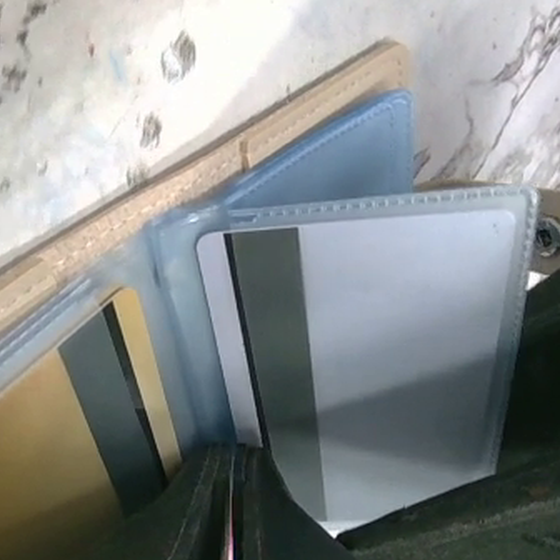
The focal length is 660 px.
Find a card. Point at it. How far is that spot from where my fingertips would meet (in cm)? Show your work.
Where the fingertips would meet: at (232, 461), depth ~ 14.9 cm
Card: at (362, 327), depth ~ 12.3 cm
Ahead = object depth - fingertip depth = 12.3 - 14.9 = -2.6 cm
Right of the fingertips ~ 2.6 cm
Down from the fingertips ~ -2.8 cm
Straight-line distance = sqrt(ahead**2 + right**2 + down**2) = sqrt((-2.6)**2 + 2.6**2 + (-2.8)**2) = 4.6 cm
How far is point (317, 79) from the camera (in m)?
0.134
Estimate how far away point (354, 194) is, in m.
0.147
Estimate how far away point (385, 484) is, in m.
0.146
